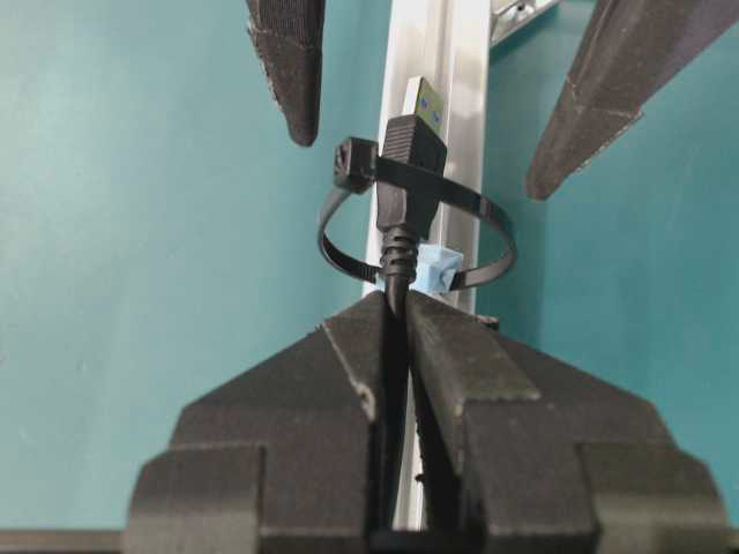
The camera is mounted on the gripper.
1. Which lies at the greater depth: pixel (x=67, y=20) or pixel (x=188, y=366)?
Of the two, pixel (x=67, y=20) and pixel (x=188, y=366), the farther is pixel (x=67, y=20).
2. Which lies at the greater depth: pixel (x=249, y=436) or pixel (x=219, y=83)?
Of the two, pixel (x=249, y=436) and pixel (x=219, y=83), the farther is pixel (x=219, y=83).
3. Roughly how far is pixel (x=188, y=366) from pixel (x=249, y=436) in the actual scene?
Going straight from pixel (x=188, y=366) to pixel (x=249, y=436) covers 139 mm.
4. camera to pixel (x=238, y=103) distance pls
Pixel (x=238, y=103) is at a depth of 236 mm.
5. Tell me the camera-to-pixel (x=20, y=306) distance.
The z-distance from the camera to pixel (x=20, y=306) is 215 mm.
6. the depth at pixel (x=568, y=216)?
In camera coordinates, pixel (x=568, y=216) has a depth of 227 mm.
